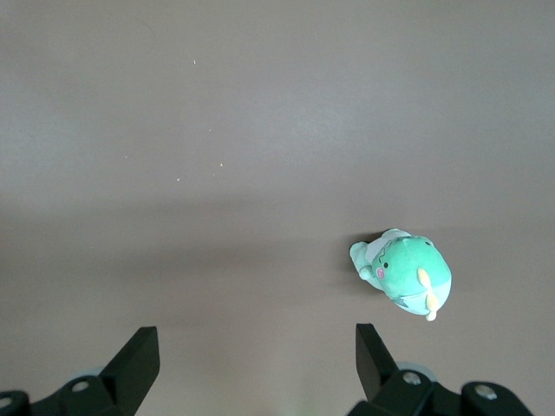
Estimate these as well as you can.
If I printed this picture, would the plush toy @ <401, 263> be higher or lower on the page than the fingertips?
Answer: higher
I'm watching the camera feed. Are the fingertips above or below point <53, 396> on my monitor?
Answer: above
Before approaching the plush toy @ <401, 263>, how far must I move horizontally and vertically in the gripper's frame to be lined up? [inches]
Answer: 7.2 right and 2.0 down
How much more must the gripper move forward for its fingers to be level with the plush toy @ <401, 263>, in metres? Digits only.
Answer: 0.292
